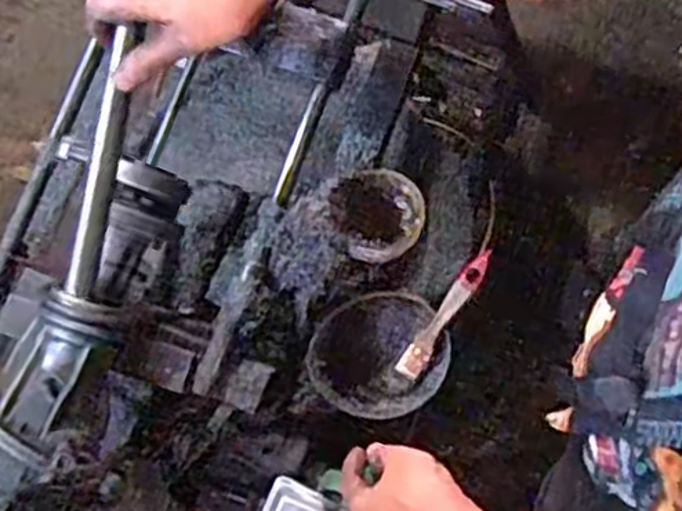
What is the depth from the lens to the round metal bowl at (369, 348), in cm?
77.7
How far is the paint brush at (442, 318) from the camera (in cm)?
76.6
